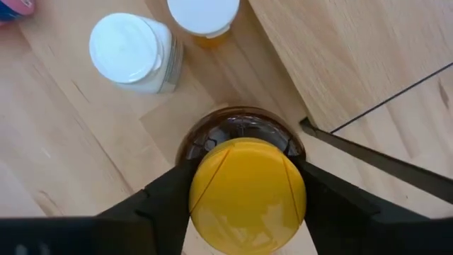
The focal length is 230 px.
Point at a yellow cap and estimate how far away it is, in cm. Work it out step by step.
Position in the image: (248, 199)
Edge pixels: (190, 196), (305, 196)
Size in pixels = 305 - 190 = 115 px
Real size: about 4.3 cm
Depth = focal length * real size / size in pixels = 230 * 4.3 / 115 = 8.6 cm
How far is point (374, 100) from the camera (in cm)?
17.2
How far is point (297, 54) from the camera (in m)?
0.167
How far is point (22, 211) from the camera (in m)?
0.230
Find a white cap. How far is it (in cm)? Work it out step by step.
Position in the image: (203, 16)
Edge pixels: (174, 18), (233, 18)
Size in pixels = 233 - 174 = 59 px
Real size: about 3.7 cm
Depth = focal length * real size / size in pixels = 230 * 3.7 / 59 = 14.4 cm
